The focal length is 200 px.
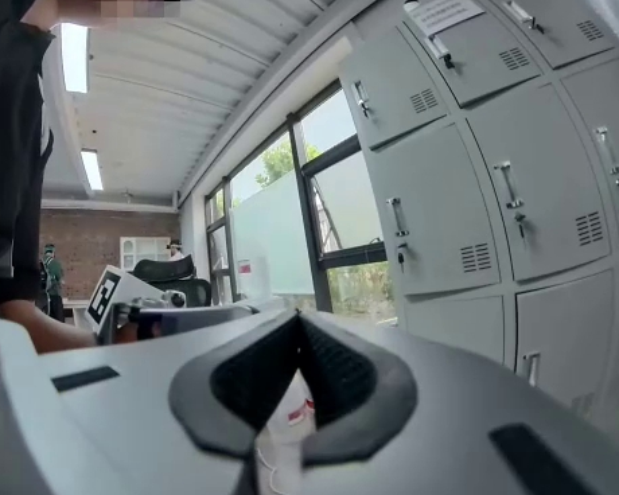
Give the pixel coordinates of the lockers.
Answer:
(516, 167)

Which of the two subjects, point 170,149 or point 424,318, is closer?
point 424,318

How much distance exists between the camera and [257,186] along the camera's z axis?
2530mm

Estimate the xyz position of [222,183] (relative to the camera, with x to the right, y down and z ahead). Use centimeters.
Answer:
(-150.2, -107.0, 320.1)

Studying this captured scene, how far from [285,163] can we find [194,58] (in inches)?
55.23

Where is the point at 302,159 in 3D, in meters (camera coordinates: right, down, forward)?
(-0.071, -0.849, 1.833)

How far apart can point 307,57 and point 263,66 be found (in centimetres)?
49.8

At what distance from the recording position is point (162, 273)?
101.3 cm

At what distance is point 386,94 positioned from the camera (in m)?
0.509

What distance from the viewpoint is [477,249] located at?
0.419 metres

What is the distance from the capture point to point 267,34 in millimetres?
1124

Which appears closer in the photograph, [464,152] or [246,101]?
[464,152]

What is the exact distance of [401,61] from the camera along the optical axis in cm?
45.3

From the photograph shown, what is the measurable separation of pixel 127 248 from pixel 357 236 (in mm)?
4335

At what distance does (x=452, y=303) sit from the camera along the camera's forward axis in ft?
1.558

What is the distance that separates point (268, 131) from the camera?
2116 mm

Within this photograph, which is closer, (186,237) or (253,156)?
(253,156)

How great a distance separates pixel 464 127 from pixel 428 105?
12.4cm
